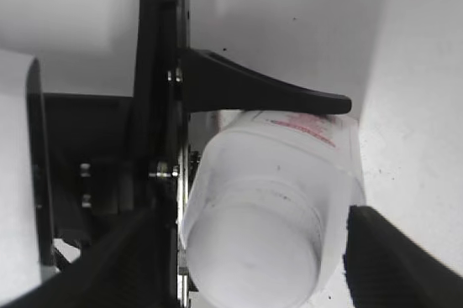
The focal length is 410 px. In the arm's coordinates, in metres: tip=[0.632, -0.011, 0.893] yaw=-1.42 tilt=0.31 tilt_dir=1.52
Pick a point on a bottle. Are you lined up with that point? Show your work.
Bottle: pixel (278, 183)
Going straight down, the gripper lands at: (250, 237)
Gap right in the image: about 0.006 m
Gap up in the image: about 0.014 m
Image right, in the arm's axes = (cos(yaw), sin(yaw)) = (cos(-1.42), sin(-1.42)) = (0.150, -0.989)
Image up, in the arm's axes = (-sin(yaw), cos(yaw)) = (0.989, 0.150)
Move = gap right * image right + gap up * image up = 0.006 * (0.150, -0.989) + 0.014 * (0.989, 0.150) = (0.015, -0.004) m
Goal = tip + move = (0.632, -0.011) + (0.015, -0.004) = (0.647, -0.015) m
Length of the move = sqrt(0.015^2 + (-0.004)^2) = 0.016 m
Lined up (within 0.02 m)? 0.016 < 0.02, so yes
